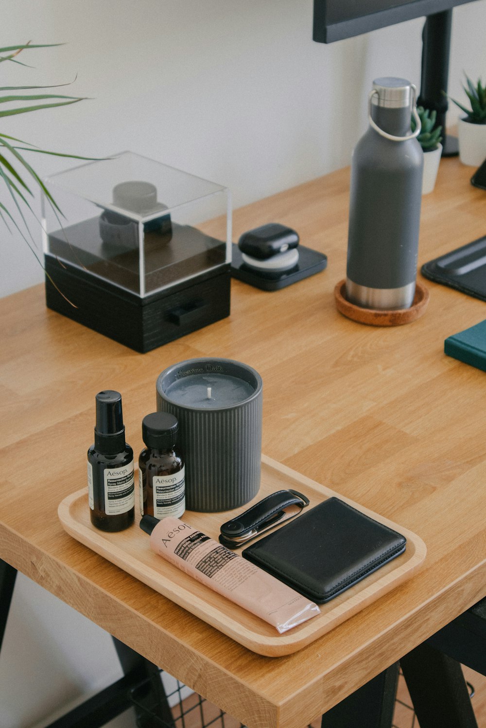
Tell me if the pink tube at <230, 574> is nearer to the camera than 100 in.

yes

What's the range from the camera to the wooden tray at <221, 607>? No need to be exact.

Seen from the camera, the wooden tray at <221, 607> lies at a depth of 99 cm.

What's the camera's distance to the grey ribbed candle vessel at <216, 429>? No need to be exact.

The depth of the grey ribbed candle vessel at <216, 429> is 105 cm.

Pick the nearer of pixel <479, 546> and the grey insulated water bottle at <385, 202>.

In the depth comparison of pixel <479, 546> and the grey insulated water bottle at <385, 202>, the closer one is pixel <479, 546>.

